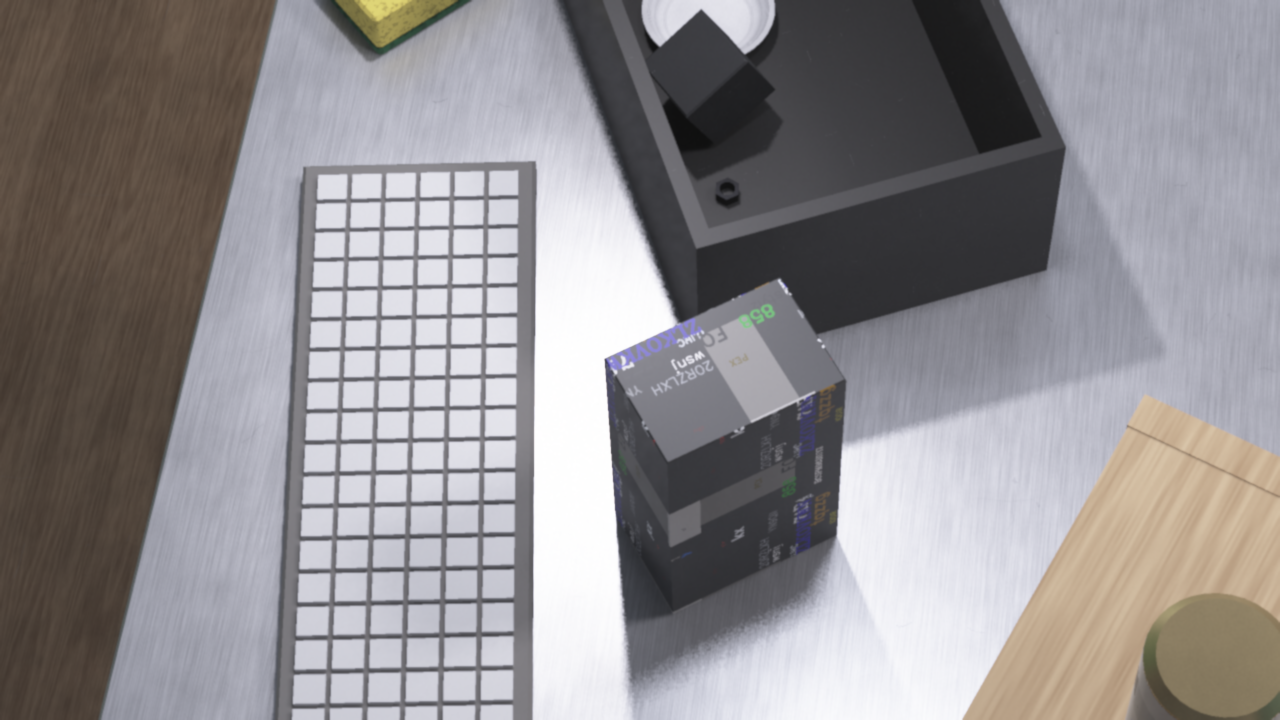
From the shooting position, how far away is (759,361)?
154.9cm

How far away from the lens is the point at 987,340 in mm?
1741

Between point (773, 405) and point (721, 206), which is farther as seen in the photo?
point (721, 206)

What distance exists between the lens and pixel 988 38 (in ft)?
5.618

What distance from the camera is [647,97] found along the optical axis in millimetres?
1681

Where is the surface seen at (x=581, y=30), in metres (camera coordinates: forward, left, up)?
(1.824, 0.033, 0.187)

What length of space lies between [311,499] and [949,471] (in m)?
0.336

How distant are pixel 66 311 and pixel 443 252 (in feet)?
3.142

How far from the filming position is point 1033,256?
174.5 centimetres

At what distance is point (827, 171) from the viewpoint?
179.5cm

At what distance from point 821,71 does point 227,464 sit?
16.04 inches

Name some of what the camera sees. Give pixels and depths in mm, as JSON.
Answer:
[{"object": "block", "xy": [708, 77], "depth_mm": 1763}, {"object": "keyboard", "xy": [412, 446], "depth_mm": 1701}]

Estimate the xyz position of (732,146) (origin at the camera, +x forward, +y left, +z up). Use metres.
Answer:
(1.805, -0.052, 0.120)

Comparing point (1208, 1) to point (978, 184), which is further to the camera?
point (1208, 1)

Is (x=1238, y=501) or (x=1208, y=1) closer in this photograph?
(x=1238, y=501)

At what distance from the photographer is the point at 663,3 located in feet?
6.067

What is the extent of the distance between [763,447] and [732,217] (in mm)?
255

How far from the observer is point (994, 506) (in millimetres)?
1690
